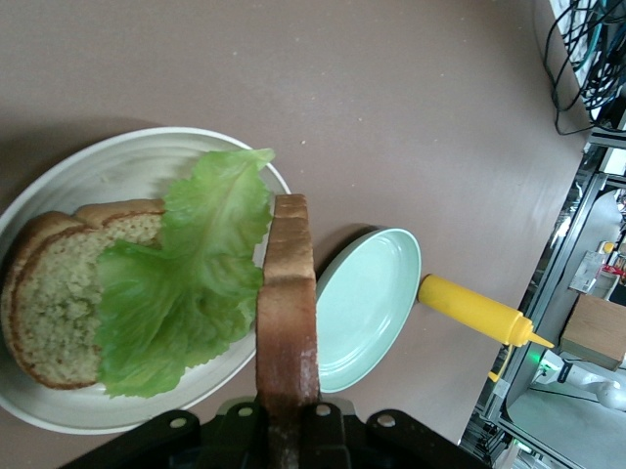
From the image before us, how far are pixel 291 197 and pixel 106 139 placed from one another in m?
0.106

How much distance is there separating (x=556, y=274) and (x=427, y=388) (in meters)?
1.317

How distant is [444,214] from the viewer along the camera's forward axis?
552 mm

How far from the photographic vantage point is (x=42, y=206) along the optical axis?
18.4cm

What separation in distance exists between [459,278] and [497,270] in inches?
9.42

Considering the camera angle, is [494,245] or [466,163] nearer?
[466,163]

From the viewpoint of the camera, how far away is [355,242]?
38.4cm

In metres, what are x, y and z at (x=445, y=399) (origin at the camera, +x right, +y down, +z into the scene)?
(0.323, 0.402, 0.942)

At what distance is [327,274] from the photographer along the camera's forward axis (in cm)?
36.9

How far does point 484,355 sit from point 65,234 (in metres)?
1.150

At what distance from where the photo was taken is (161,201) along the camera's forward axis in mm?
226

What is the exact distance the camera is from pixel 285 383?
114mm

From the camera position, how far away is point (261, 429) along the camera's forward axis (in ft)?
0.368

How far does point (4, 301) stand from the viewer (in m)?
0.176

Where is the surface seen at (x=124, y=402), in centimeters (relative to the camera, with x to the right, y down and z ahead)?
(-12.8, 11.0, 25.2)

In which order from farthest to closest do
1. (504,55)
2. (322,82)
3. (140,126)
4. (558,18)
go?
(558,18), (504,55), (322,82), (140,126)

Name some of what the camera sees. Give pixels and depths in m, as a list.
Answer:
- ruffled green lettuce leaf (191, 284): 0.210 m

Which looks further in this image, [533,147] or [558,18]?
[533,147]
